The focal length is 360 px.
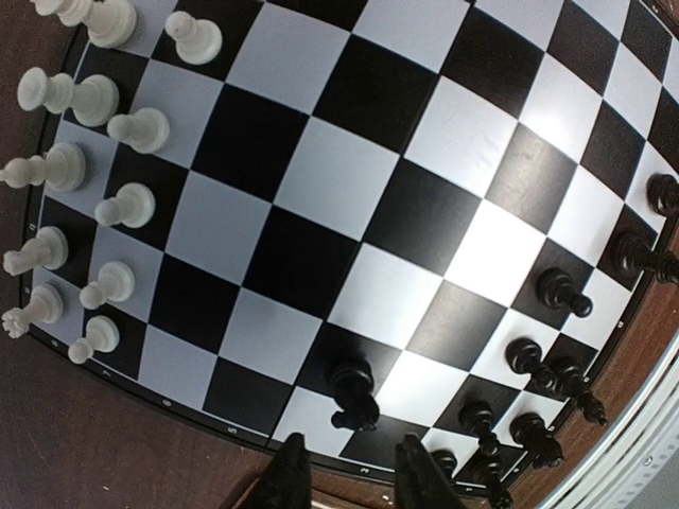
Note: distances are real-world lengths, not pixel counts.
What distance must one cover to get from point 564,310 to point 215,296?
140 millimetres

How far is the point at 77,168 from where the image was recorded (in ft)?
0.338

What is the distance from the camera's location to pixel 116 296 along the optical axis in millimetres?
115

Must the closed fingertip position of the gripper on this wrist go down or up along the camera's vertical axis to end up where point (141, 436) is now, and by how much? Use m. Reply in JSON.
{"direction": "down", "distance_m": 0.043}

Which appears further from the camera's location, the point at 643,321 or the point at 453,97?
the point at 643,321

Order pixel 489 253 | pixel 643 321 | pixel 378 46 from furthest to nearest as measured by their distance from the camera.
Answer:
pixel 643 321 > pixel 489 253 > pixel 378 46

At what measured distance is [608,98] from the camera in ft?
0.353

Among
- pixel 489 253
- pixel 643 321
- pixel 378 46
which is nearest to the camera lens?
pixel 378 46

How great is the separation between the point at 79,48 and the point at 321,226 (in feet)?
0.397

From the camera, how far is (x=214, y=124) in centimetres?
10.7

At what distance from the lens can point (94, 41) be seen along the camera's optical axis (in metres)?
0.088

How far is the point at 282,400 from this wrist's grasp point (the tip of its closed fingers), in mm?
52

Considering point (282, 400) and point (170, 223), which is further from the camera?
point (282, 400)

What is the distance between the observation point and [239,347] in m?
0.130

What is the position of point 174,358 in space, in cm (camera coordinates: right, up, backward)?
(-7.1, -3.8, -13.0)

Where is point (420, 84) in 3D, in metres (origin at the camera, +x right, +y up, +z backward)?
(0.024, 0.059, -0.106)

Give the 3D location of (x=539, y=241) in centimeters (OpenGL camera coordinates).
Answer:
(7.2, 0.9, -12.3)

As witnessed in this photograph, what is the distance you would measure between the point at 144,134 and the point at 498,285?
136mm

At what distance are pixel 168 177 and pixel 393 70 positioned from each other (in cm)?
8.4

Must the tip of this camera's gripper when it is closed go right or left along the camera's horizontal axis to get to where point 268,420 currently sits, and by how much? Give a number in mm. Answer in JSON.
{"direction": "left", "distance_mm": 35}

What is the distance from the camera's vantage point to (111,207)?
0.093 m

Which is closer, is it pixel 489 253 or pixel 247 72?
pixel 247 72

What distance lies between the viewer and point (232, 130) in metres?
0.108

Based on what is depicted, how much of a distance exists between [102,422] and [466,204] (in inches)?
8.60

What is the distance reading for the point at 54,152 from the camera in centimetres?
9.6

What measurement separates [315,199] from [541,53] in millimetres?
100

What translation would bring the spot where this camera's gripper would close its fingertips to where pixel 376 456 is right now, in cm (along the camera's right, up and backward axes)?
(1.1, -3.5, -5.6)
